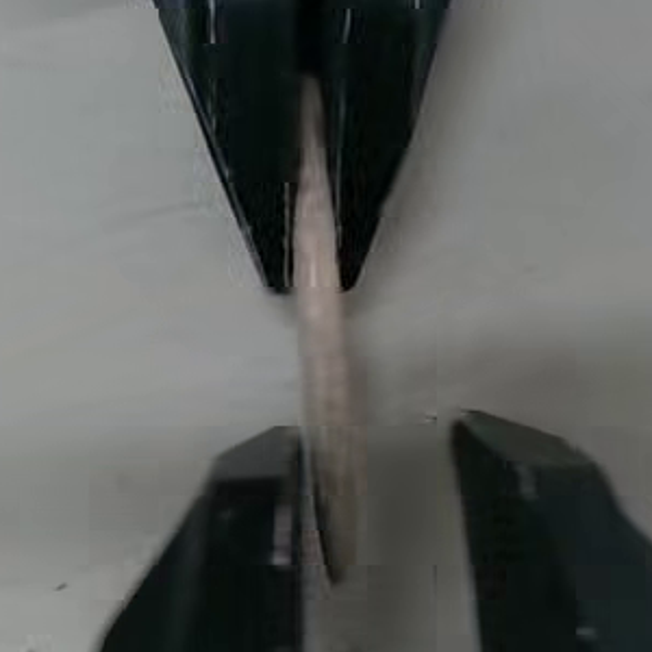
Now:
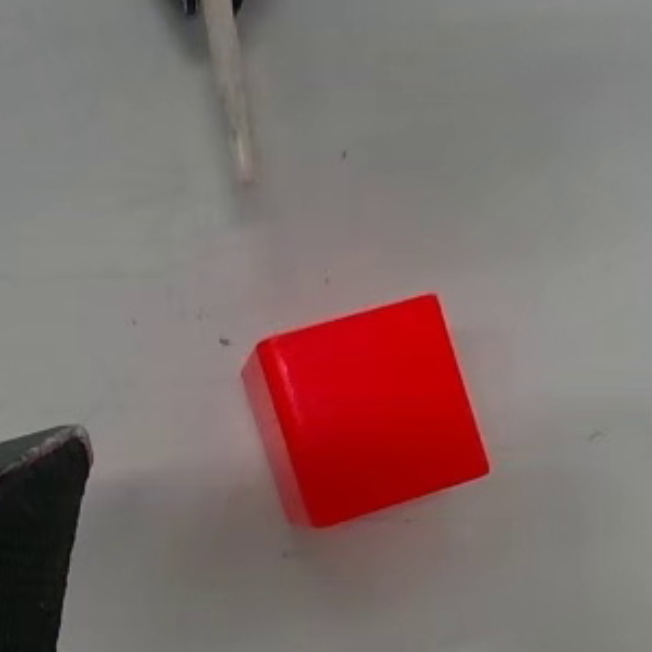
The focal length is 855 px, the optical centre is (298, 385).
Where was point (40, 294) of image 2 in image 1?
hidden
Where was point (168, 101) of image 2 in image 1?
[423, 221]
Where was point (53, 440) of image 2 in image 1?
on the gripper
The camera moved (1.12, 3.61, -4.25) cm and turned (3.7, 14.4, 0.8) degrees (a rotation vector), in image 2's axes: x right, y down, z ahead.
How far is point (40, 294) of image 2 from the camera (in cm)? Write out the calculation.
Match in image 1: hidden, so can't triangulate
Depth by eye ≈ 14.0 cm
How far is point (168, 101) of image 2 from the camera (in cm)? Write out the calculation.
Match in image 1: (423, 221)
Lens distortion: small
Without the rotation = (423, 221) rotated by (-3.7, -14.4, -0.8) degrees = (205, 278)
Disparity in y = 278 − 101 = 177 px
Pixels from centre = 278 − 385 = -107 px
Depth = (focal length × move down − pixels from centre × move ahead) ÷ disparity = (855 × 3.61 − (-107) × (-4.25)) ÷ 177 = (3086.55 − 454.75) ÷ 177 = 2631.8 ÷ 177 = 14.9 cm
